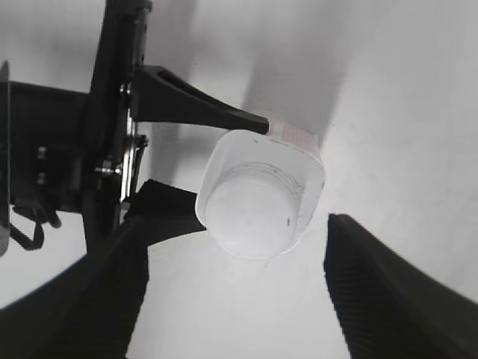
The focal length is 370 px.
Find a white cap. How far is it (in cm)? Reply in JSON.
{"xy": [259, 194], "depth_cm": 15.0}
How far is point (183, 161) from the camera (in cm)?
28.8
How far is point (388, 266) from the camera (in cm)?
8.7
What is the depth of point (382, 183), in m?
0.26
